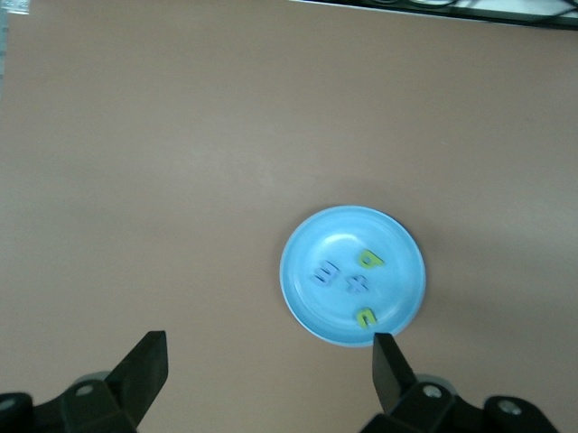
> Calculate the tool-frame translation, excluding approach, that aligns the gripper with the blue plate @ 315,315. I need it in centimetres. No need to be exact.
Move the gripper 4 cm to the right and 11 cm down.
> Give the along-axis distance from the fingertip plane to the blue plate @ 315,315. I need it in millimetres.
Looks like 343 mm.
